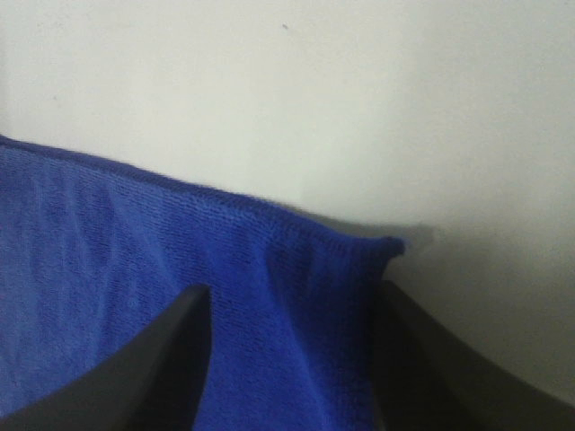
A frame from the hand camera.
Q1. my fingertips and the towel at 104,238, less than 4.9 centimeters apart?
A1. No.

